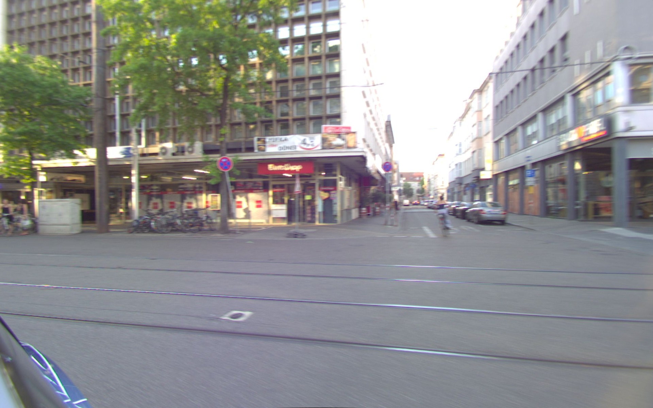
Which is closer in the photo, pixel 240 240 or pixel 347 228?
pixel 240 240

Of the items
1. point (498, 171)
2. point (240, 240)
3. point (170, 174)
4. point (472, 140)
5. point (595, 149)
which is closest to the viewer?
point (240, 240)

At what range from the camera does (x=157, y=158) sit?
58.8 ft

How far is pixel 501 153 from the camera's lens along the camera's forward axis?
112 ft

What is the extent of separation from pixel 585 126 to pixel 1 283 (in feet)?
74.8

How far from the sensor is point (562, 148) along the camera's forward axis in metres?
19.6

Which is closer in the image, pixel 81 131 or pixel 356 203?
pixel 81 131

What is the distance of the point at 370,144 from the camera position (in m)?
27.4

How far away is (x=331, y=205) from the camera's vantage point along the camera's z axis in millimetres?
18777

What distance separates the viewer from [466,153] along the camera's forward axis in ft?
173

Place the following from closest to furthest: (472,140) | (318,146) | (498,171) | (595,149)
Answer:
(318,146), (595,149), (498,171), (472,140)

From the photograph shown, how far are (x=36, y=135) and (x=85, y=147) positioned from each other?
284 cm

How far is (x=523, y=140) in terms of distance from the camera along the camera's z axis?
27.9 meters

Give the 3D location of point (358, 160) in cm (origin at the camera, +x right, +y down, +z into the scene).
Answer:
(198, -215, 1783)

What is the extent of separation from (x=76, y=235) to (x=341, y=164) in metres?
13.6

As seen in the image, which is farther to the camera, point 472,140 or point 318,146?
point 472,140

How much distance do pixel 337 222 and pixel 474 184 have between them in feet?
104

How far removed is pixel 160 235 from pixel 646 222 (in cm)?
2427

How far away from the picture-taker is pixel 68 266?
844cm

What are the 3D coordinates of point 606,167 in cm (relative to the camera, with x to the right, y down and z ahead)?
(1813, -220, 2158)

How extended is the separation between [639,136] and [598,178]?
16405 millimetres

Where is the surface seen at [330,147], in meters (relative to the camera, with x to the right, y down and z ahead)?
(0.44, -2.62, 16.49)

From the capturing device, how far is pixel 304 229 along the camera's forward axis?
16.7 meters
